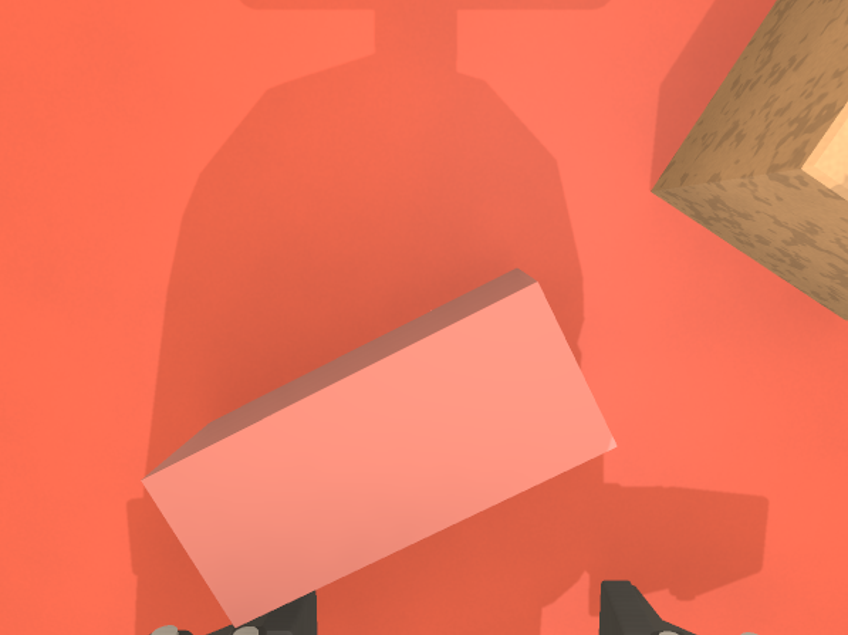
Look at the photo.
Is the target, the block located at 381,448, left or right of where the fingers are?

left

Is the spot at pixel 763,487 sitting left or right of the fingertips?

right

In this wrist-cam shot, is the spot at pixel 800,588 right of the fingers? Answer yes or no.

yes

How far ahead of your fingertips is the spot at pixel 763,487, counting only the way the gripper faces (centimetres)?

approx. 0.9 centimetres

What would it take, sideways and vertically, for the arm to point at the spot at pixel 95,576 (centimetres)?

8.5 centimetres to the left, 0.5 centimetres up

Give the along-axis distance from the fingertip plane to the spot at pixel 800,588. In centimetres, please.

approx. 1.0 centimetres

